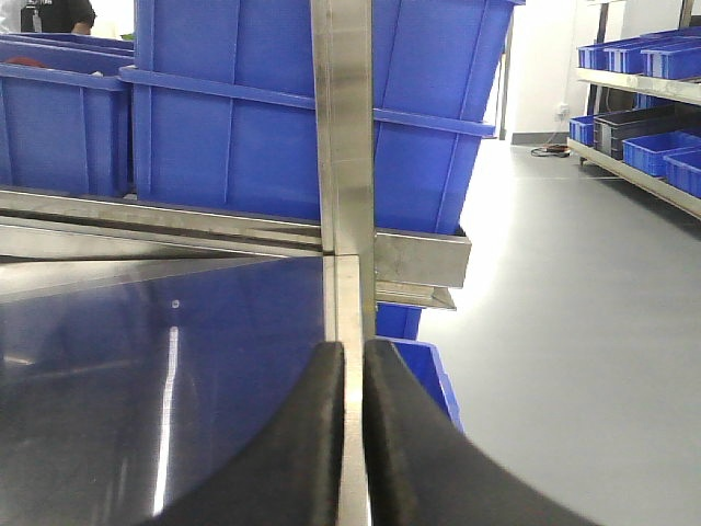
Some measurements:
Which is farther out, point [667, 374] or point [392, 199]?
point [667, 374]
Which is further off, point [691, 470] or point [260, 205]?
point [691, 470]
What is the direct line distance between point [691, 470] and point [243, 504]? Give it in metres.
1.633 meters
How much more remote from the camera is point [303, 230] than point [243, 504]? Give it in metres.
0.632 meters
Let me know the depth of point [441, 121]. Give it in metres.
0.687 meters
